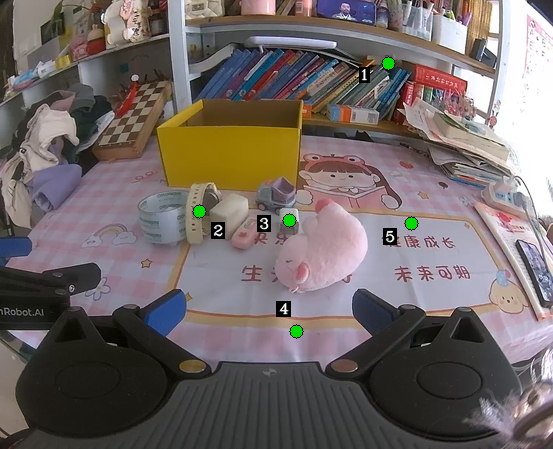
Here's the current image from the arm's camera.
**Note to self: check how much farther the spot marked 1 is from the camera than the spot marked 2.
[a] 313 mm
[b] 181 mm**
a

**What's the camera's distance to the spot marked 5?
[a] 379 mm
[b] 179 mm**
a

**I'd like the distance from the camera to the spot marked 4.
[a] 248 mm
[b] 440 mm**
a

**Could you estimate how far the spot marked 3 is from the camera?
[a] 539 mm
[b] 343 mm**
b

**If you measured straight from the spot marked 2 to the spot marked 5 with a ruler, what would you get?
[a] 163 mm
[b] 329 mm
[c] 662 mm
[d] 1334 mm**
b

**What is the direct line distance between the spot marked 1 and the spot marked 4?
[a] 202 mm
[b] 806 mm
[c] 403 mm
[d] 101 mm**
b

